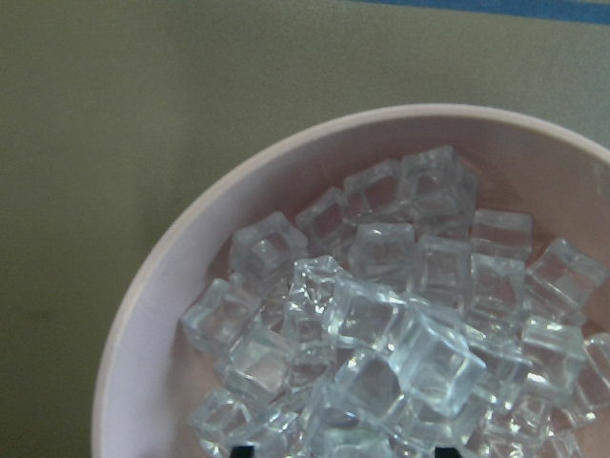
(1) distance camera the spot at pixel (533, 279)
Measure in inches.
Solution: Estimated at 6.8 inches.
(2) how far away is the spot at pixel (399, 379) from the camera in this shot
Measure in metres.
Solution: Roughly 0.156 metres from the viewpoint.
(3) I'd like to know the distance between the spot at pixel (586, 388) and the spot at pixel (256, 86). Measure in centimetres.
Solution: Looks like 19.5 centimetres.
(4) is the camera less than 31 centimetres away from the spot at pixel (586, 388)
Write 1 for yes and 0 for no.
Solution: 1
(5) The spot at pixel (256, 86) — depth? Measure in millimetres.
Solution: It's 219 millimetres away.
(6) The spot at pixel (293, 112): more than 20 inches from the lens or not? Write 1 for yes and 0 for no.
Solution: 0
